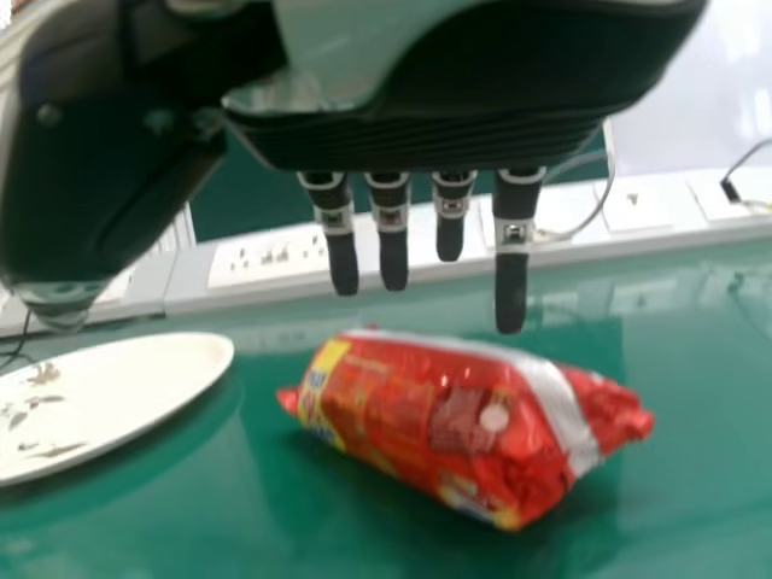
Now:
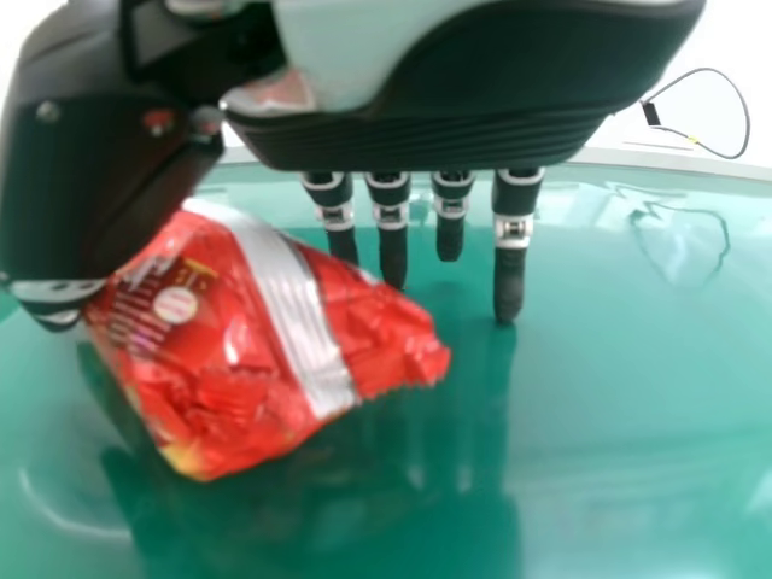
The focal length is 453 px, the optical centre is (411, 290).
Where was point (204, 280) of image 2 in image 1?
[509, 399]
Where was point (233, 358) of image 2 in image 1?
[538, 445]
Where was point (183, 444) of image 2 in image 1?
[506, 508]
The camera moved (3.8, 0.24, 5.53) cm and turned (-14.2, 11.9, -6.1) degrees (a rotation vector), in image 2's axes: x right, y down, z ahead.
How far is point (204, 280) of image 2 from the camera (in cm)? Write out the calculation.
Same point in image 1: (509, 399)
Lens distortion: too large to triangulate
Depth ≈ 8.2 cm
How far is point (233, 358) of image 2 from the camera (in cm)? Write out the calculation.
Same point in image 1: (538, 445)
Lens distortion: too large to triangulate
Depth ≈ 8.0 cm
